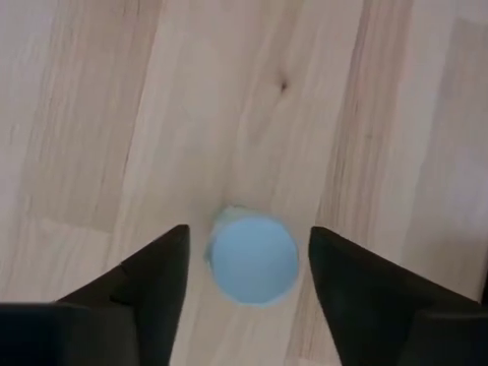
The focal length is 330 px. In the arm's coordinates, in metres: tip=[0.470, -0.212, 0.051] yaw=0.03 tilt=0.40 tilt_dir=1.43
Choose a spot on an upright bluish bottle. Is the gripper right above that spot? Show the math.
Upright bluish bottle: at (250, 255)
Spot straight below the gripper: (250, 243)
Error right in the picture ≈ -0.002 m
Error up in the picture ≈ -0.002 m
Picture right, in the arm's axes = (cos(yaw), sin(yaw)) = (cos(0.03), sin(0.03)) = (1.000, 0.030)
Picture up, in the arm's axes = (-sin(yaw), cos(yaw)) = (-0.030, 1.000)
Move = error right × picture right + error up × picture up = -0.002 × (1.000, 0.030) + (-0.002) × (-0.030, 1.000) = (-0.002, -0.002) m
New position = tip + move = (0.470, -0.212) + (-0.002, -0.002) = (0.468, -0.214) m
Distance to move = √((-0.002)² + (-0.002)²) = 0.003 m
Lined up (within 0.02 m)? 0.003 < 0.02, so yes
